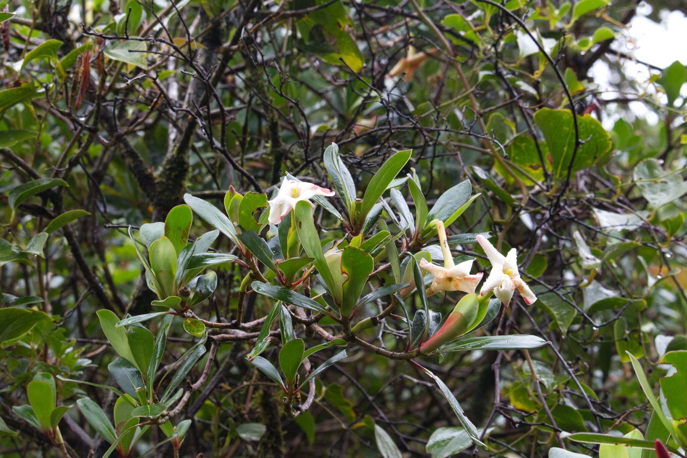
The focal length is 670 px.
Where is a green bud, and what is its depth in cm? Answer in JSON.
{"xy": [454, 323], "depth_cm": 46.3}
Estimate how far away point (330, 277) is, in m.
0.480
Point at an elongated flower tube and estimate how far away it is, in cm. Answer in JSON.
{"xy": [450, 270], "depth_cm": 46.9}
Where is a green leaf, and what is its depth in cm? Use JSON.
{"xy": [613, 439], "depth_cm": 41.4}
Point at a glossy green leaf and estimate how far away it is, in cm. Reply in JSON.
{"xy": [495, 343], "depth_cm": 47.4}
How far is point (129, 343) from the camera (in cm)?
55.4
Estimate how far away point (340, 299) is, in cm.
49.1
